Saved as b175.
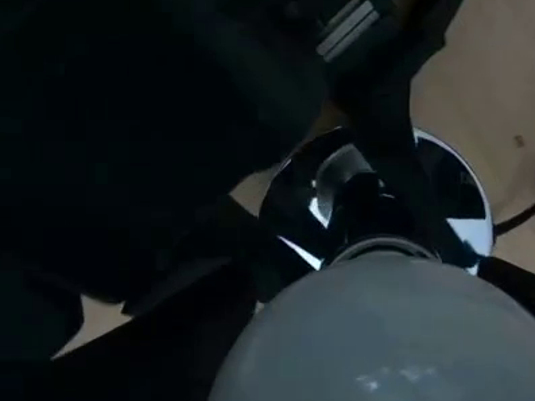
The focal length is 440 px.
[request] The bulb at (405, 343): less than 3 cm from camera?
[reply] no
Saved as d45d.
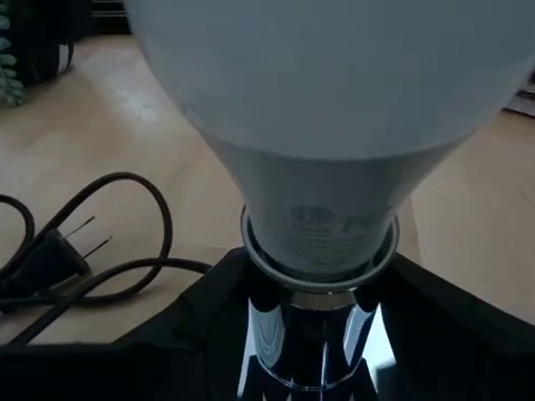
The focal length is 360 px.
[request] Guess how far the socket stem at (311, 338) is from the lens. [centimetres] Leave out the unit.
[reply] 10
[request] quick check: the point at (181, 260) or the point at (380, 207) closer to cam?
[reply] point at (380, 207)
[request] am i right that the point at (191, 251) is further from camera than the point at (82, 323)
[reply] yes
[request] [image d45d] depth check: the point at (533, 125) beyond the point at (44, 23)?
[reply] no
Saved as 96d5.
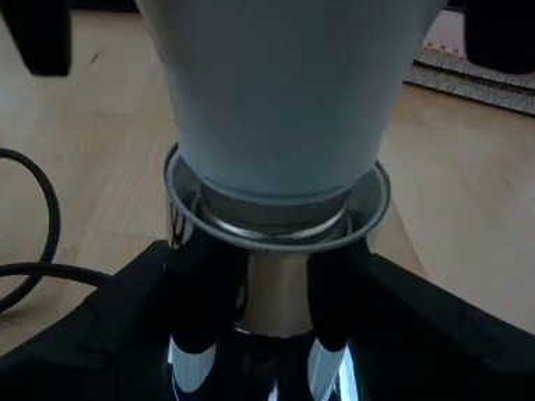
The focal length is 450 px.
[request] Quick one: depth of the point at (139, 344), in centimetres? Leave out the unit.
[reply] 7
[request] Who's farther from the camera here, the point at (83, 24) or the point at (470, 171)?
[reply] point at (83, 24)
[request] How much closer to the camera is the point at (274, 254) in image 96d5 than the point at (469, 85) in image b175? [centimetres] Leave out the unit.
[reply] 10
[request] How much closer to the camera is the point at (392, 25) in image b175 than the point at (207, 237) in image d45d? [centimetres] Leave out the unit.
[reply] 8
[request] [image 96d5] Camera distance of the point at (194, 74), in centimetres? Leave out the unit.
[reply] 6
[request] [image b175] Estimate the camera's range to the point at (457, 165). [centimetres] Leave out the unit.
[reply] 18
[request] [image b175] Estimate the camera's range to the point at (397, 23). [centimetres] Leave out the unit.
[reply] 11
